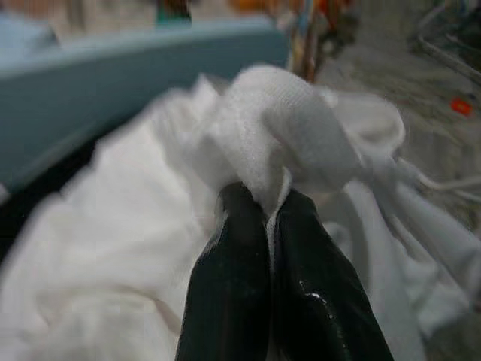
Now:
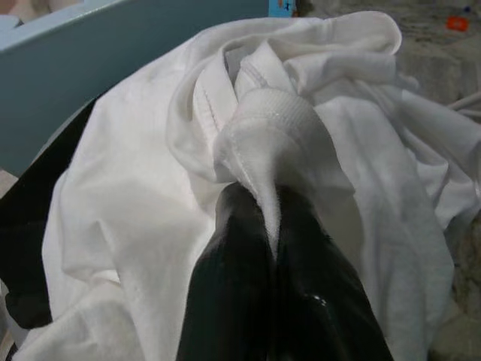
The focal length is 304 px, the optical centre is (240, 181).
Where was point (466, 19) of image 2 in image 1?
[469, 104]
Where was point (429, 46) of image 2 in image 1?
[433, 123]
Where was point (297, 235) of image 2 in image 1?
on the gripper
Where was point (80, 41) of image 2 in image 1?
[95, 83]
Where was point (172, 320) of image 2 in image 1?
out of view
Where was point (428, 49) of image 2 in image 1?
[432, 125]
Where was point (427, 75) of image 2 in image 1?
[428, 150]
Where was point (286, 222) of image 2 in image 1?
on the gripper
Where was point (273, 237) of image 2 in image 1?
moved
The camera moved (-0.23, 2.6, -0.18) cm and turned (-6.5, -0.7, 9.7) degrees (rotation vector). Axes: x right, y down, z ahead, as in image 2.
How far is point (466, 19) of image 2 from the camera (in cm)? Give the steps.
Same point in image 1: (469, 104)
Lens distortion: too large to triangulate
Depth by eye ~ 107.5 cm
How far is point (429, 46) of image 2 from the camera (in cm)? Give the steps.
Same point in image 1: (433, 123)
Lens distortion: small
Without the rotation = (433, 123) rotated by (6.5, 0.7, -9.7) degrees = (429, 52)
Shift in y = 52 - 46 = 6 px, too small to triangulate
Depth by eye ~ 102.7 cm
